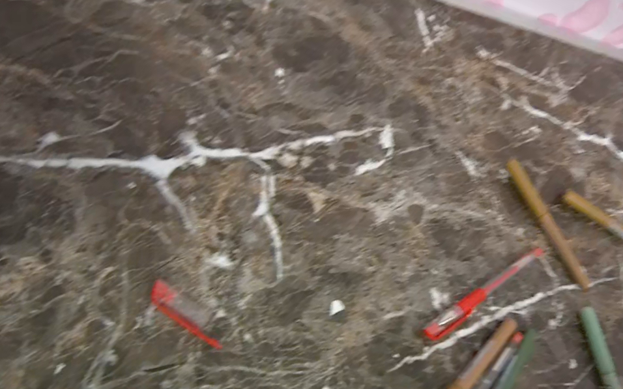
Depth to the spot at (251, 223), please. 31.0 centimeters
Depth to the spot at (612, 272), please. 40.4 centimeters
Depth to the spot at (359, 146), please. 35.8 centimeters
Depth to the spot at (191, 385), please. 26.5 centimeters
